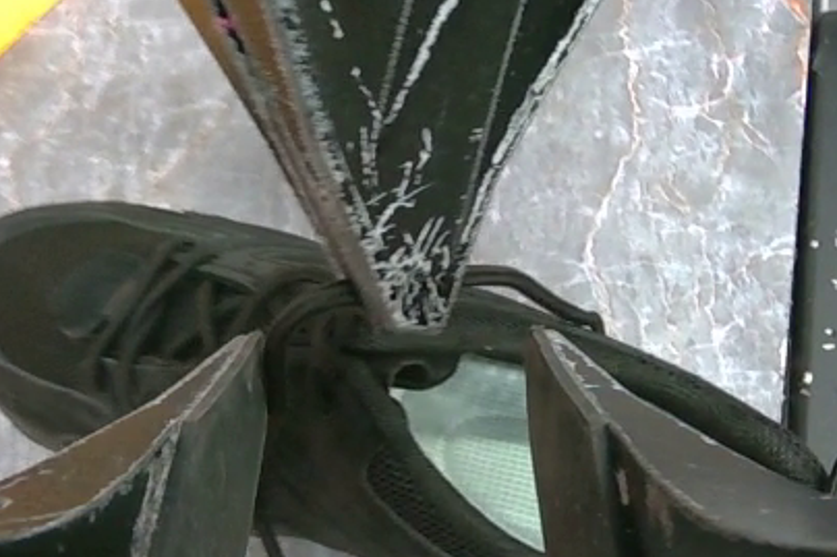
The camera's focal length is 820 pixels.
forward distance from the jaw tips along the gripper's axis to the shoe at 83,305: 5.4 cm
sideways alignment to the shoe at 83,305: left 9.0 cm
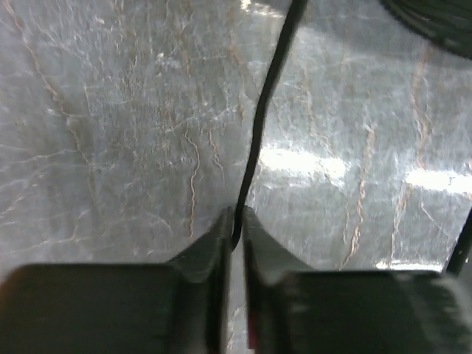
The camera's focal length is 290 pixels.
forward distance from the jaw tips along the gripper's axis to the shoe at 443,21: 4.2 cm
sideways alignment to the shoe at 443,21: right 8.4 cm
